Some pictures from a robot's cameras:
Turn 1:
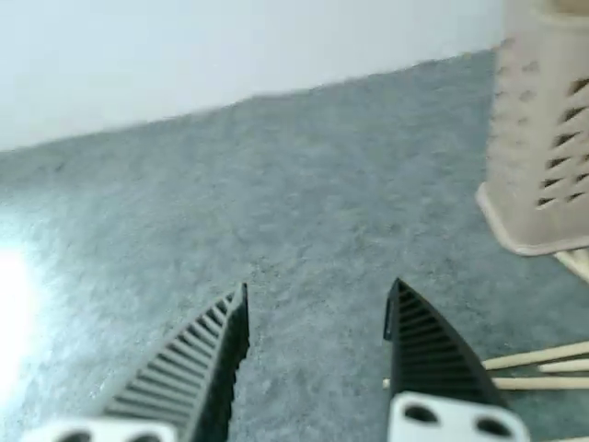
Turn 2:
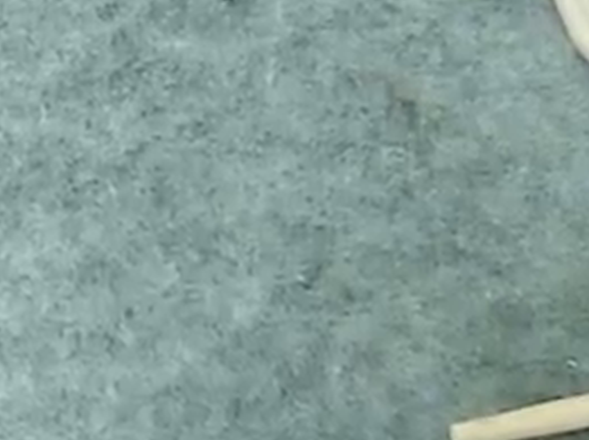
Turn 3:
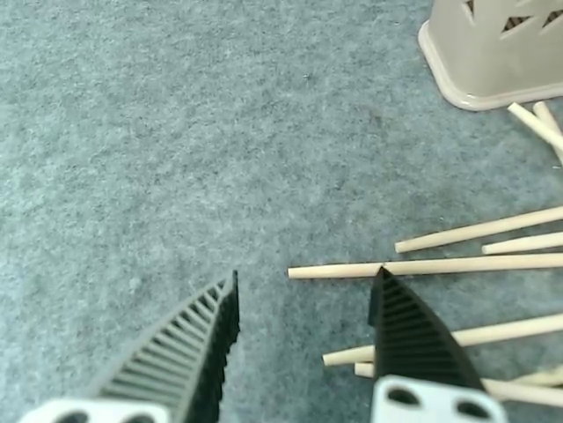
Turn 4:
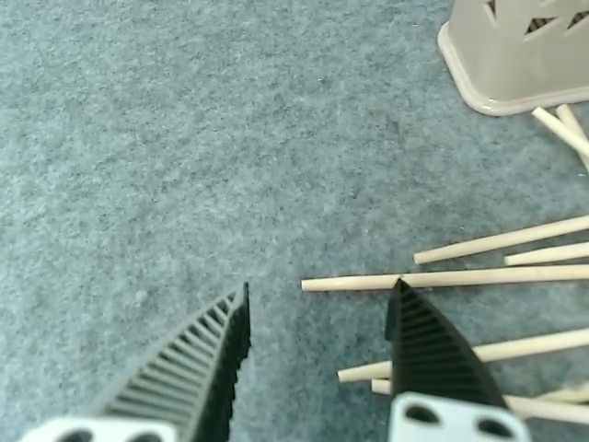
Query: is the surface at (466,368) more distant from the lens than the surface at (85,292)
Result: No
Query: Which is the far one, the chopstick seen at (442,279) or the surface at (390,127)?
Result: The surface at (390,127)
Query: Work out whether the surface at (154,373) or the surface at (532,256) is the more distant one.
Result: The surface at (532,256)
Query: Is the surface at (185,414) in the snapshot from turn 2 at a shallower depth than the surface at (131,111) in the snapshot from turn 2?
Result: Yes
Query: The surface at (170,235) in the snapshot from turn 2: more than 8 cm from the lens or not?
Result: Yes
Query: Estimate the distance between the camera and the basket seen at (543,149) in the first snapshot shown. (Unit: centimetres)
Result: Approximately 20.5 cm
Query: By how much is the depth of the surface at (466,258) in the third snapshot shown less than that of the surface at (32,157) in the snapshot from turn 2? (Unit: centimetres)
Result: 2.7 cm
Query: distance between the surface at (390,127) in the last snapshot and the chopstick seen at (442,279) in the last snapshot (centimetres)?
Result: Approximately 6.8 cm
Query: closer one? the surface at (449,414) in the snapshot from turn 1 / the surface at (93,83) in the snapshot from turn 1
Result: The surface at (449,414) in the snapshot from turn 1
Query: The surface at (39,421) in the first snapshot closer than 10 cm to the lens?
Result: No
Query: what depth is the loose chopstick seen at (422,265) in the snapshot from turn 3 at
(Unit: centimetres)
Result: Approximately 15.0 cm
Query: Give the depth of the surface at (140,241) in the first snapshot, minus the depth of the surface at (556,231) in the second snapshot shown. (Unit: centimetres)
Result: 11.8 cm
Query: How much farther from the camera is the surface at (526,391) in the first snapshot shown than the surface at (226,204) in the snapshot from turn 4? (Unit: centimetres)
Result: 4.0 cm
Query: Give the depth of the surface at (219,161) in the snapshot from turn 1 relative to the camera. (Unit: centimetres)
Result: Approximately 33.8 cm
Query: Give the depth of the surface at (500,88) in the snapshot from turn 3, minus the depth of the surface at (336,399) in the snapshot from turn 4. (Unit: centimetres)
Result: 2.9 cm
